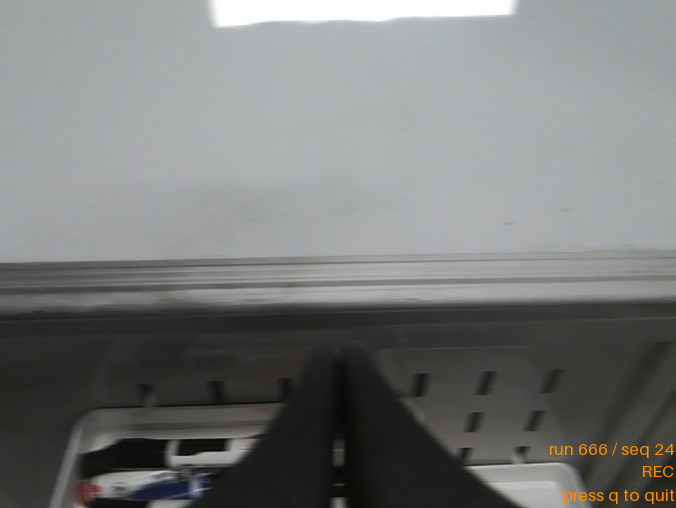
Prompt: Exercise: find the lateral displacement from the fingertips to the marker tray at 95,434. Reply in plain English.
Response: The TCP must translate sideways to align with the marker tray at 95,434, by 143 mm to the left.

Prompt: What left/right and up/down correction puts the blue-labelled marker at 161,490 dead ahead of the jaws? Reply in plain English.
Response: Lining the jaws up with the blue-labelled marker at 161,490 requires a translation of 96 mm to the left and 152 mm down.

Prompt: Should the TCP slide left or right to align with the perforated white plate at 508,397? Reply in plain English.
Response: The lateral correction needed for the perforated white plate at 508,397 is to the right.

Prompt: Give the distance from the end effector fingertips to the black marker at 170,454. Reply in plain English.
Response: The separation between the fingertips and the black marker at 170,454 measures 219 mm.

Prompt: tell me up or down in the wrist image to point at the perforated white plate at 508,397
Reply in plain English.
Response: Aiming the end effector at the perforated white plate at 508,397 requires, in the camera image, a move down.

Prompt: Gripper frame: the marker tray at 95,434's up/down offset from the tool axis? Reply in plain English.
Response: Measured in the wrist cam image, the marker tray at 95,434's vertical distance from the end effector's aim line is 141 mm down.

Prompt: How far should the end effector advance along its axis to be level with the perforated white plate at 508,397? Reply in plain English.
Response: Looking down the gripper's axis, the fingertips are behind the perforated white plate at 508,397 by 164 mm.

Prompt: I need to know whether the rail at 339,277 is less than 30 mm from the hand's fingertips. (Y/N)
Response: N

